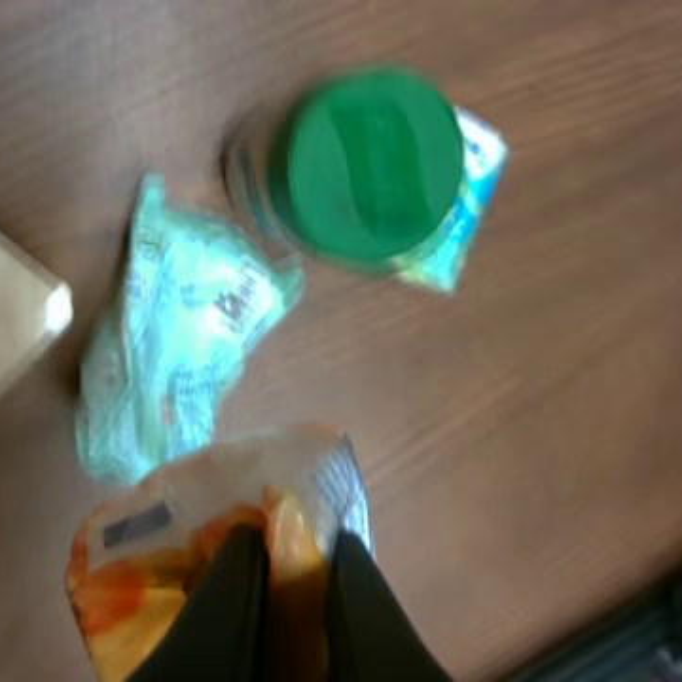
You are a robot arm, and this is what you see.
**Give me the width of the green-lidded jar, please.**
About 0.063 m

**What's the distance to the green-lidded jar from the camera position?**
About 0.197 m

